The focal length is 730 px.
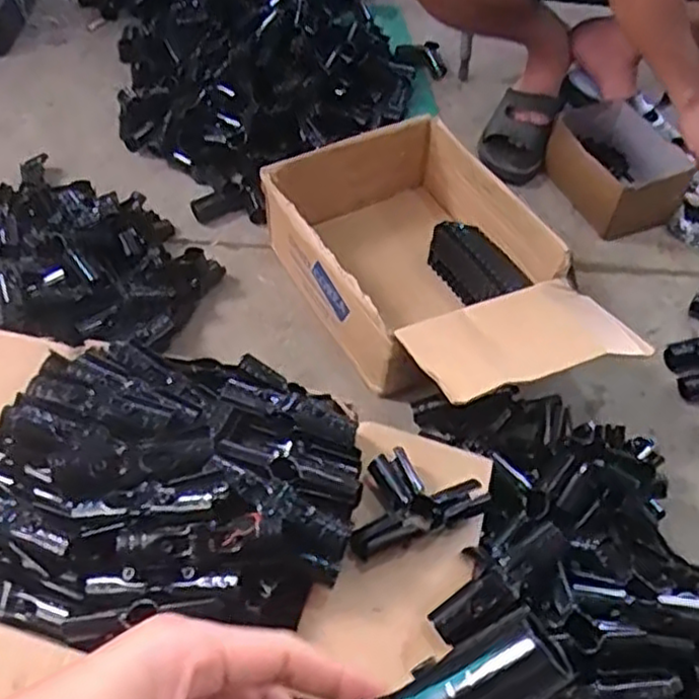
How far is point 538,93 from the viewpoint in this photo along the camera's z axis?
49.68 inches

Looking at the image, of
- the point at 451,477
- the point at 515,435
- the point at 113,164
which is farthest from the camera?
the point at 113,164

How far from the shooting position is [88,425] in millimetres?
635

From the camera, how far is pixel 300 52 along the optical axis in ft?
3.874

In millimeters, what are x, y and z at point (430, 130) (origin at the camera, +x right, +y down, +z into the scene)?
(118, -321, 1071)

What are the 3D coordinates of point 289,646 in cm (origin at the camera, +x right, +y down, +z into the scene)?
(-2.3, 11.1, 27.4)

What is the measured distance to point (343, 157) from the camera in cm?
103.0

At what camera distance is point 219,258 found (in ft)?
3.389

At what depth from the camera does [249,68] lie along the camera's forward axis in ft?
3.858

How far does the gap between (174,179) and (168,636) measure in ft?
3.210

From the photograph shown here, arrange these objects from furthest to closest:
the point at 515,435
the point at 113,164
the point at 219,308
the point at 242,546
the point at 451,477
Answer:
1. the point at 113,164
2. the point at 219,308
3. the point at 515,435
4. the point at 451,477
5. the point at 242,546

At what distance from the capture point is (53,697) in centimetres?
23.4

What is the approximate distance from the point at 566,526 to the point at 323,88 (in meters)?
0.806

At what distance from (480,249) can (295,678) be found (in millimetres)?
829

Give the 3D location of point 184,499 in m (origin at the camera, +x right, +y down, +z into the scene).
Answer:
(-0.130, 0.119, 0.581)

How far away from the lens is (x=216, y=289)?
1014 millimetres

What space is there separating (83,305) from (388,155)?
0.477 meters

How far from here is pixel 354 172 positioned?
105.9 cm

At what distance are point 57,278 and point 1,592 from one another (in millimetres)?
427

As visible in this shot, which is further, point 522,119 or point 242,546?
point 522,119

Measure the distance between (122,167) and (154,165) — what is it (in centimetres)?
6.4

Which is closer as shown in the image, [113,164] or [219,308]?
[219,308]
